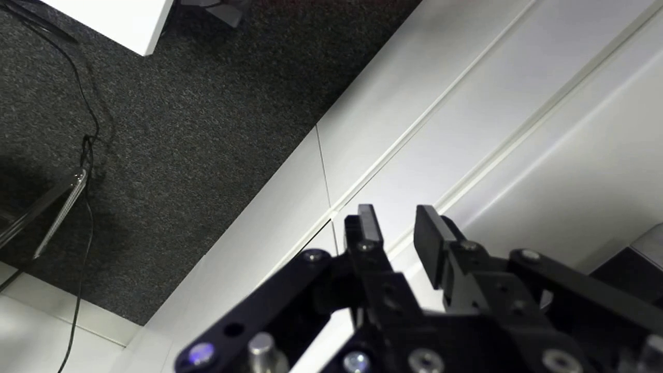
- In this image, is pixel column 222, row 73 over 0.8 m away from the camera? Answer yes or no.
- yes
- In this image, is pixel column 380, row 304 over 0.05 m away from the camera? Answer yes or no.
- yes
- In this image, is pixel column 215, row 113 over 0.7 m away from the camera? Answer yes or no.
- yes
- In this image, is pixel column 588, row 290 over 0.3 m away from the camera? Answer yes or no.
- no
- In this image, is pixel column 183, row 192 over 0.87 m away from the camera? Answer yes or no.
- yes
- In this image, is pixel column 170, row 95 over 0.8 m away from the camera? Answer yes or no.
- yes
